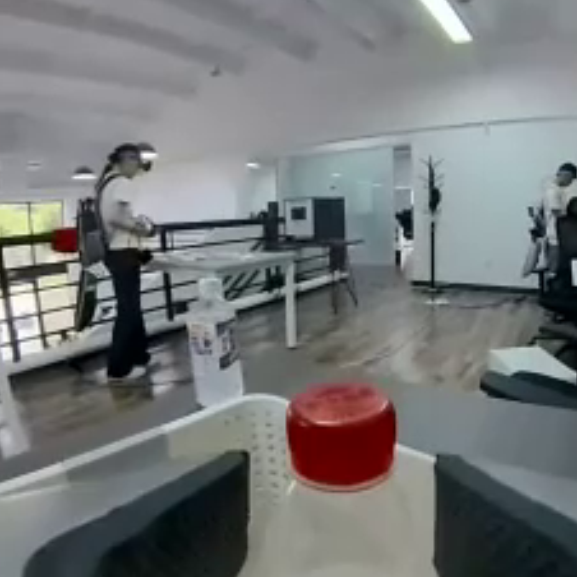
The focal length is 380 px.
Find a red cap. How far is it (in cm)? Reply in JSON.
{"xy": [340, 427], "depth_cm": 10.0}
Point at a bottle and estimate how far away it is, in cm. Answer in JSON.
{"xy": [210, 322], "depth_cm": 55.0}
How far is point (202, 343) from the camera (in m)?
0.55
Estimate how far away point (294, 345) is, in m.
3.10
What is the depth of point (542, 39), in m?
3.90
